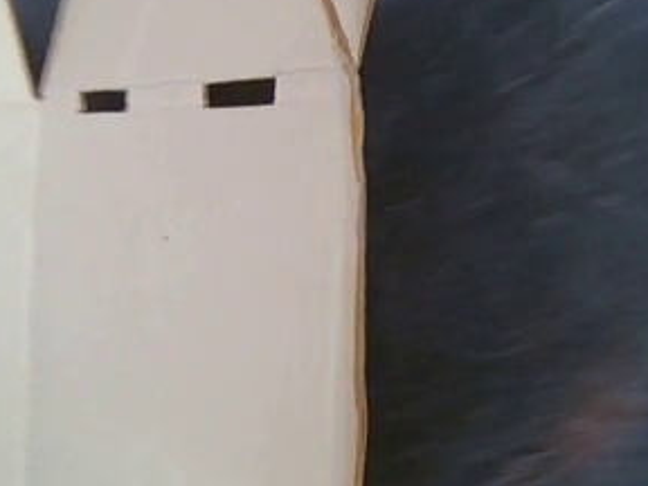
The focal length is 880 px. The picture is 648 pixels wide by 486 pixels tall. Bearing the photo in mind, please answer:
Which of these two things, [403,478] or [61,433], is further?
[61,433]

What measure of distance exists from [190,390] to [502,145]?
0.071 metres

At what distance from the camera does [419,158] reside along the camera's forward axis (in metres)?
0.159

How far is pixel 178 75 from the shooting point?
168 millimetres

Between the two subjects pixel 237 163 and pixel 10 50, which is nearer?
pixel 237 163

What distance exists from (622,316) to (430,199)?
0.039 m

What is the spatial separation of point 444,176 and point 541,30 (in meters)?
0.030

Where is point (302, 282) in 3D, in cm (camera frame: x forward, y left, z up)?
(14.7, 0.3, -0.6)

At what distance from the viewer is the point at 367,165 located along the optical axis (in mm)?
165

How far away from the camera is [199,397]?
16.1 centimetres

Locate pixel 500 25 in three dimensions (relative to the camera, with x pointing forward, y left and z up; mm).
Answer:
(152, -31, 38)

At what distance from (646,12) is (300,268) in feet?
0.229

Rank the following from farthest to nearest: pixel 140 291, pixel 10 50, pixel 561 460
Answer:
pixel 10 50 > pixel 140 291 > pixel 561 460

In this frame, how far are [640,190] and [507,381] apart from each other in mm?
38

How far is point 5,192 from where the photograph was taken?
0.202 metres

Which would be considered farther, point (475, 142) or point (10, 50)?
point (10, 50)

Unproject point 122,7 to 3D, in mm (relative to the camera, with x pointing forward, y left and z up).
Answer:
(180, 41, 48)

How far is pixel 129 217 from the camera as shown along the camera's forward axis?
0.174m

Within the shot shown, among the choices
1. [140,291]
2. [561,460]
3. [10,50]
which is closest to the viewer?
[561,460]

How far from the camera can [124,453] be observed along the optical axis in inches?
6.87

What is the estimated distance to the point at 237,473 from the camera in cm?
15.5

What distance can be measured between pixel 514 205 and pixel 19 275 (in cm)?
11.3

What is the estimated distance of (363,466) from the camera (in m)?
0.162
